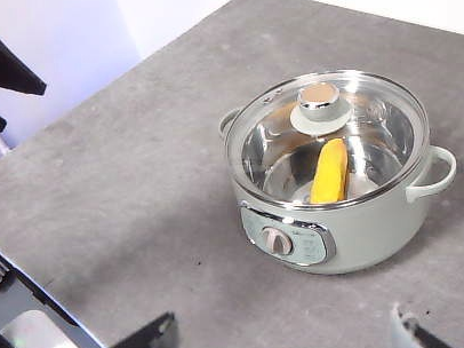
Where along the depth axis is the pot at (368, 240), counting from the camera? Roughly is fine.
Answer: About 22 in.
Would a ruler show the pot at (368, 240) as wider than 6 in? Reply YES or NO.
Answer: YES.
